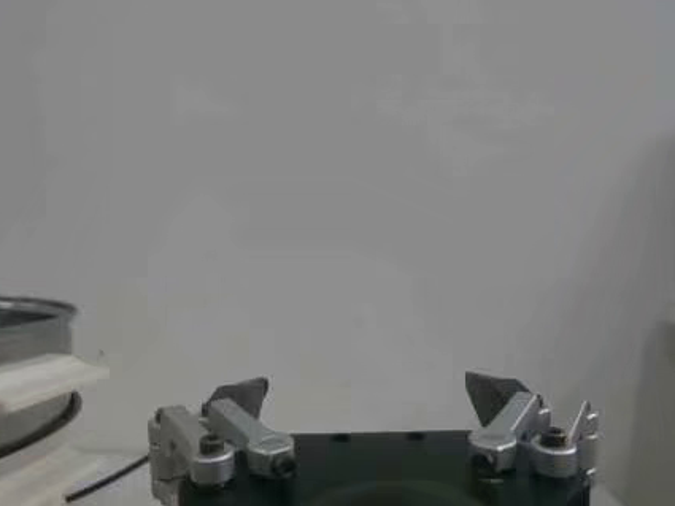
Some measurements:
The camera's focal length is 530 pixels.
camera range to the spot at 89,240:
67.6cm
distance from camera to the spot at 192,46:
66.5cm
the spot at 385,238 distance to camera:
67.5cm
